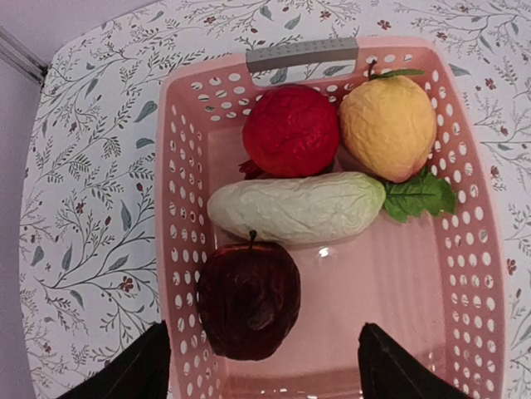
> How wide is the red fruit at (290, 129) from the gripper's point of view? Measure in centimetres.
6.7 cm
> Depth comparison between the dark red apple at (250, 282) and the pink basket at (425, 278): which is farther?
The pink basket
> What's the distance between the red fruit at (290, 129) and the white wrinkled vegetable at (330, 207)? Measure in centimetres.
5.8 cm
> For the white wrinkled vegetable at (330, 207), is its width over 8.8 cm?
No
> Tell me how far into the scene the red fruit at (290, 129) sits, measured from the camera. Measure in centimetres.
18.5 cm
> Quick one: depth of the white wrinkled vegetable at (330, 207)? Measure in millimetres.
182 mm
